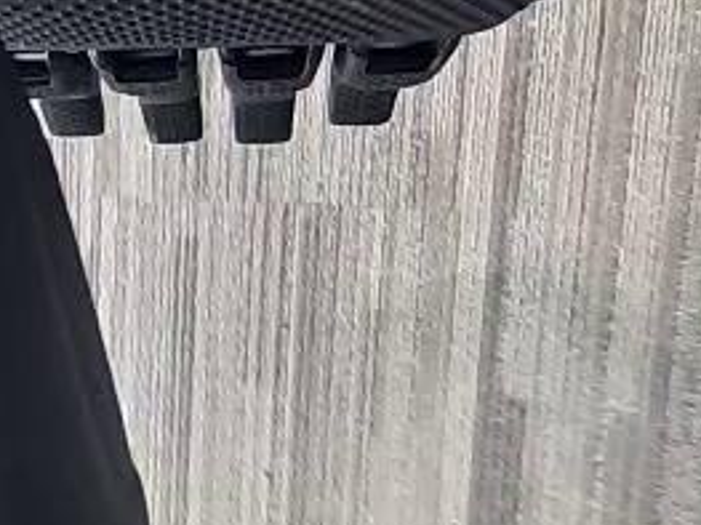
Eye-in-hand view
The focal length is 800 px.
Q1. How much distance separates the camera from pixel <315, 459>? [mm] Digits only.
A1. 656

Q2. If I'm looking through this camera, how far away is pixel <475, 238>? [mm] Digits only.
A2. 615

Q3. How far from the camera would you say pixel <662, 430> is? [mm] Digits only.
A3. 597

Q4. I'd like to know the distance between pixel <331, 446> and pixel <329, 513>. [mm] Digits only.
A4. 55

Q5. What's the distance from my viewpoint to pixel <329, 513>? [mm] Digits only.
A5. 656

Q6. how far away is pixel <662, 430> from pixel <315, 459>
[mm] Digits only.
A6. 244

Q7. what depth is pixel <595, 211> at
[mm] Digits only.
A7. 598

Q8. How far back from the lens is pixel <318, 150>? [mm] Digits only.
A8. 638

